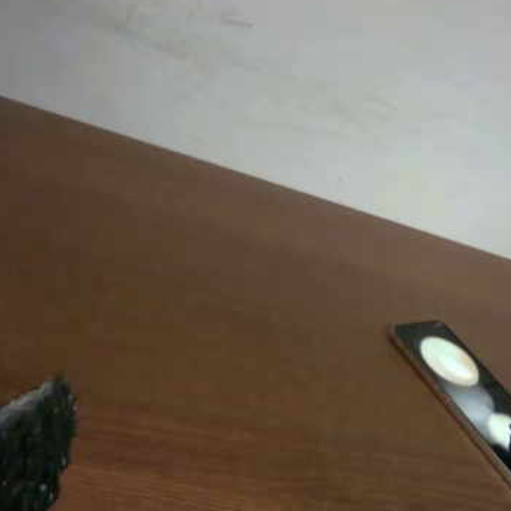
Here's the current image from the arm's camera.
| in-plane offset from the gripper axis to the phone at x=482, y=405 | 14.9 cm right, 22.2 cm down. |
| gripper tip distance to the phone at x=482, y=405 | 35.2 cm. |
